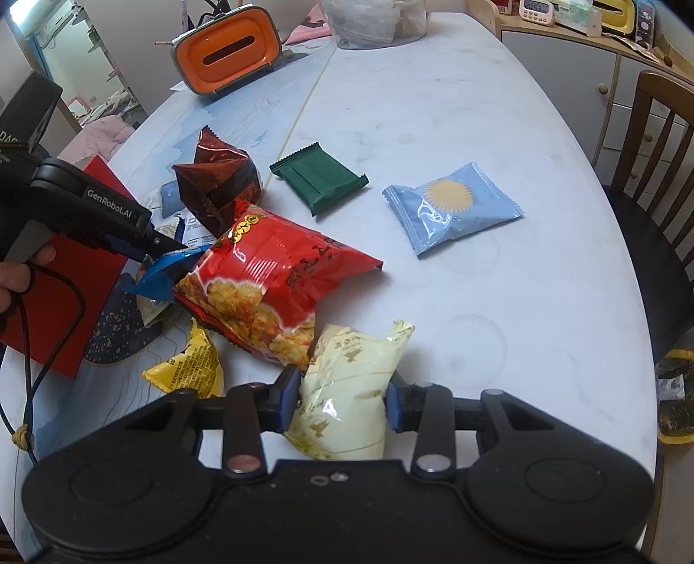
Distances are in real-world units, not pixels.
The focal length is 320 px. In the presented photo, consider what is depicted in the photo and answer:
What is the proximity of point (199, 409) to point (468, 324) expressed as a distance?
147 millimetres

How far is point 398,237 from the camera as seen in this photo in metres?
0.22

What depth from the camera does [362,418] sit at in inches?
4.45

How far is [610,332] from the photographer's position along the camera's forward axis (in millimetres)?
145

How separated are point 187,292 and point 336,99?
31.5cm

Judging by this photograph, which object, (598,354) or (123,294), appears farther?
(123,294)

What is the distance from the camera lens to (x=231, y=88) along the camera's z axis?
494 mm

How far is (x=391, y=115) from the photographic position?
0.998ft

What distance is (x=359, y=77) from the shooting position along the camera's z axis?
1.245ft

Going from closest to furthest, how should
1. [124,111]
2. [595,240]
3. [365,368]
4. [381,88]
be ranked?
1. [365,368]
2. [595,240]
3. [381,88]
4. [124,111]

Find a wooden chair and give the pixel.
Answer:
[637,231]

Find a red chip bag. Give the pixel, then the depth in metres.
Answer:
[277, 277], 0.153 metres

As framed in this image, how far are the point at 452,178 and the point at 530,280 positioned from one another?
9.7 centimetres

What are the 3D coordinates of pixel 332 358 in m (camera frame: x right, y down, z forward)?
(-0.003, 0.025, 0.128)

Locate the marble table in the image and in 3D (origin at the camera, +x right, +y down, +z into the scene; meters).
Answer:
(477, 108), at (0.146, -0.200, 0.281)

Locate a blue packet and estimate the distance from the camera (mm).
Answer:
(167, 273), 175 mm

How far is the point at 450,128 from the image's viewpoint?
10.66 inches

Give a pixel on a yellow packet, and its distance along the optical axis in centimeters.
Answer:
[188, 362], 16.7 centimeters

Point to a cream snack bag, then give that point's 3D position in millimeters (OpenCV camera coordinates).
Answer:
(347, 390), at (2, 36, 118)

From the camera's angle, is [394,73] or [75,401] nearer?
[75,401]

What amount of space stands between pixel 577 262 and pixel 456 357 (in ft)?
0.36

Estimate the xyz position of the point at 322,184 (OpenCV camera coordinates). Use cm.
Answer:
(-1.4, -8.9, 24.9)

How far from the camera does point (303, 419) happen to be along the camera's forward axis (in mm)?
116
